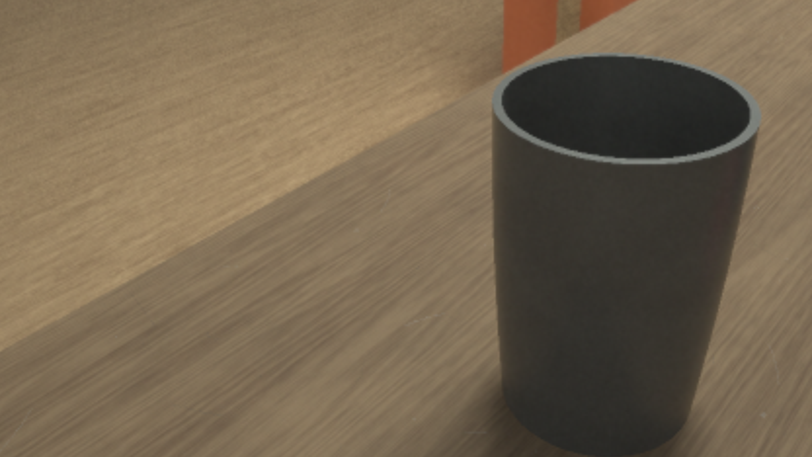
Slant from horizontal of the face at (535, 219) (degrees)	89 deg
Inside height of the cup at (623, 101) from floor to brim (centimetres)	12.5 centimeters
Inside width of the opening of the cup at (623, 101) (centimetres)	8.1 centimeters
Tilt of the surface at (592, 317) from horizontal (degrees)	87 deg
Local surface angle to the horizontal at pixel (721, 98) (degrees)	90 deg
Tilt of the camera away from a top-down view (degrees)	57 deg
